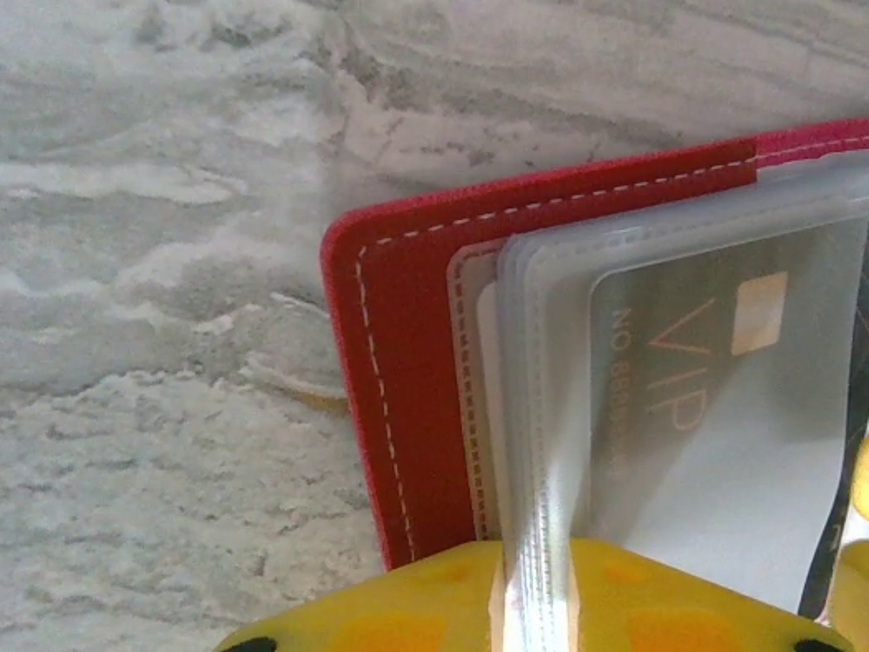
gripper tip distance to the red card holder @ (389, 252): 5.2 cm.
